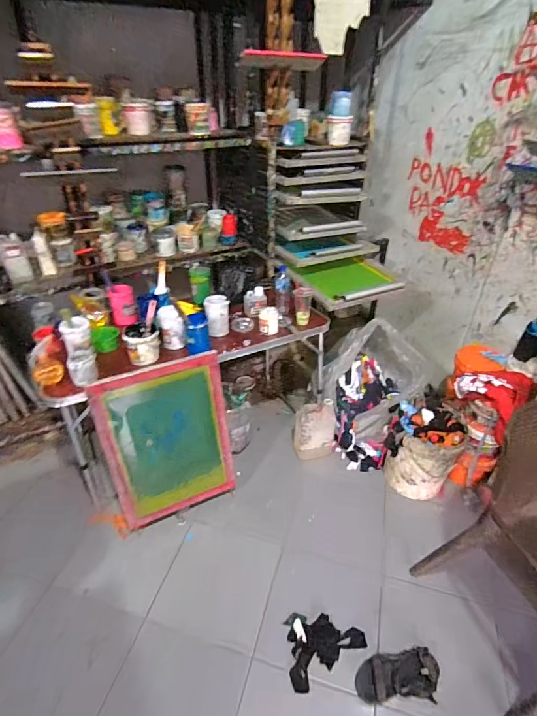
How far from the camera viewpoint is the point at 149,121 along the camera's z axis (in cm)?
194.8

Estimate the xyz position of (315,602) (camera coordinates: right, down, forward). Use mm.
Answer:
(174, 899, 1423)

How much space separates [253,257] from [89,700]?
6.664 feet

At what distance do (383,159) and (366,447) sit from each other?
1.633 m

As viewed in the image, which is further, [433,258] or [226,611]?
[433,258]

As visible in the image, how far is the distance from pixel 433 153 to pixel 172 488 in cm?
205.0

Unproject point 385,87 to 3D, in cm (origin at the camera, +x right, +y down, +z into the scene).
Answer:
(61.8, -142.4, 204.2)

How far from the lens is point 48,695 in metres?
1.182

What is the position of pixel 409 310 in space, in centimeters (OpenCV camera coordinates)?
(88.0, -29.5, 240.9)

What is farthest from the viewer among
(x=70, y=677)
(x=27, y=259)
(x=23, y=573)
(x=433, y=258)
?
(x=433, y=258)

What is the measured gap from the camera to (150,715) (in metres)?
1.150

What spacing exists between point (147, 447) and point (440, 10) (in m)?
2.242

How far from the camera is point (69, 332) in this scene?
1.372m

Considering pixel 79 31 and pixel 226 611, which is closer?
pixel 226 611

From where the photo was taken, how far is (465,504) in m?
1.793

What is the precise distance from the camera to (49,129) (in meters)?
1.500

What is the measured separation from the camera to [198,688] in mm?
1186

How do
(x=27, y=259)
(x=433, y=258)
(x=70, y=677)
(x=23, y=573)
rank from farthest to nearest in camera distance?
(x=433, y=258) > (x=27, y=259) > (x=23, y=573) > (x=70, y=677)

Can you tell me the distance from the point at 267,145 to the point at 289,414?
1.417 meters

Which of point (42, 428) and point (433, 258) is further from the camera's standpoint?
point (433, 258)

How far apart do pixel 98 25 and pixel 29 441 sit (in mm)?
1909

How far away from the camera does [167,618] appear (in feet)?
4.399

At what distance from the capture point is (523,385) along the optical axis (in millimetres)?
1539
